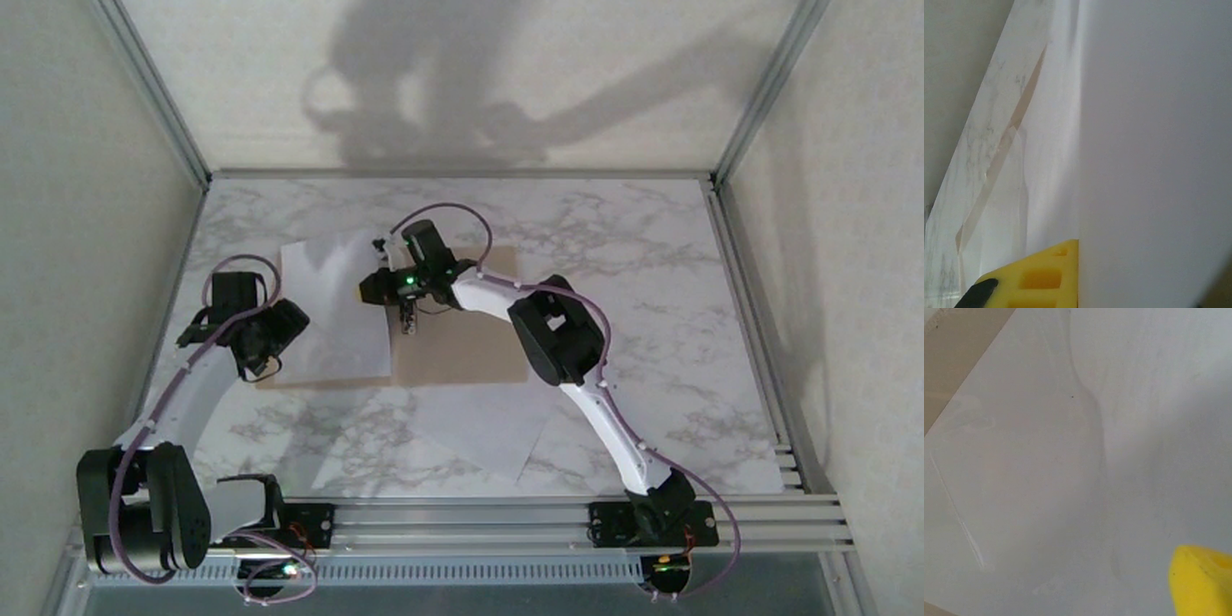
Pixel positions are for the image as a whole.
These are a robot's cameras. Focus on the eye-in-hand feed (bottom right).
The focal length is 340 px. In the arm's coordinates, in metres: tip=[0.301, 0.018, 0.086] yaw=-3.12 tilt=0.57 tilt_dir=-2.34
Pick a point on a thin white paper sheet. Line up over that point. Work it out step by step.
Thin white paper sheet: at (1108, 420)
Where the gripper would land: (975, 497)
Gap right in the image ≈ 0.072 m
Gap up in the image ≈ 0.036 m
Image right, in the arm's axes = (cos(yaw), sin(yaw)) = (cos(-3.12), sin(-3.12)) = (-1.000, -0.022)
Image up, in the arm's axes = (-sin(yaw), cos(yaw)) = (0.022, -1.000)
Move = gap right × image right + gap up × image up = 0.072 × (-1.000, -0.022) + 0.036 × (0.022, -1.000) = (-0.071, -0.038) m
New position = tip + move = (0.301, 0.018) + (-0.071, -0.038) = (0.230, -0.020) m
Length of the move = √((-0.071)² + (-0.038)²) = 0.081 m
Lined up to begin with (within 0.02 m)? 0.081 ≥ 0.02, so no
